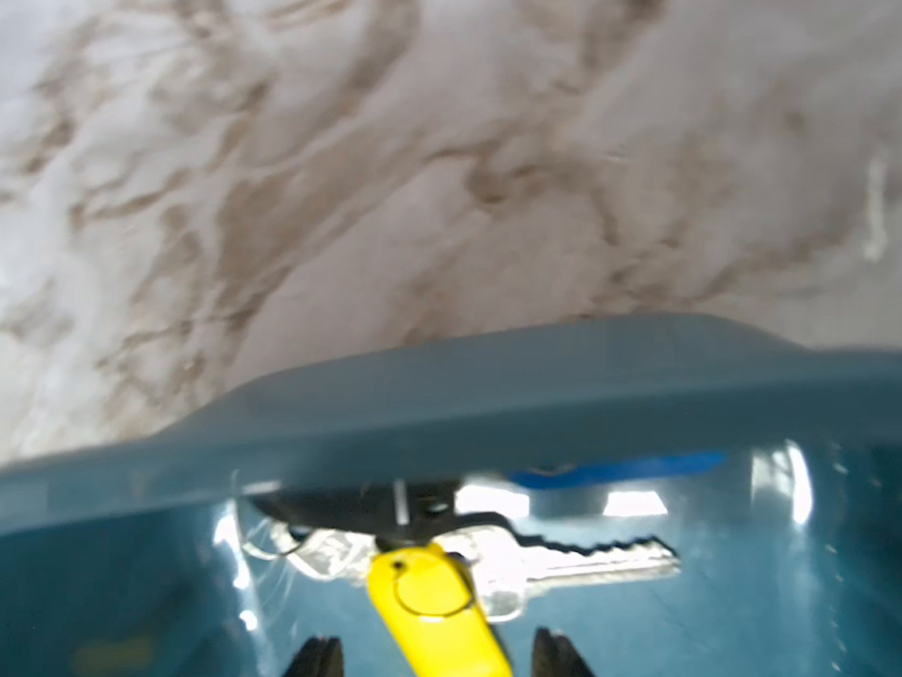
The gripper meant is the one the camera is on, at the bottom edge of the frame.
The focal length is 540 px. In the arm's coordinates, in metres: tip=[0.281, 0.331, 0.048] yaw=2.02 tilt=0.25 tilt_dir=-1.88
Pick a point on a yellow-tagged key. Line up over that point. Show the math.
Yellow-tagged key: pixel (420, 591)
Where the gripper would land: (461, 574)
Offset right in the image: about -0.009 m
Offset up in the image: about -0.006 m
Image right, in the arm's axes = (cos(yaw), sin(yaw)) = (cos(2.02), sin(2.02)) = (-0.434, 0.901)
Image up, in the arm's axes = (-sin(yaw), cos(yaw)) = (-0.901, -0.434)
Move = offset right * image right + offset up * image up = -0.009 * (-0.434, 0.901) + (-0.006) * (-0.901, -0.434) = (0.009, -0.006) m
Target = tip + move = (0.281, 0.331) + (0.009, -0.006) = (0.290, 0.325) m
Length of the move = sqrt(0.009^2 + (-0.006)^2) = 0.011 m
Lined up to begin with (within 0.02 m)? 0.011 < 0.02, so yes
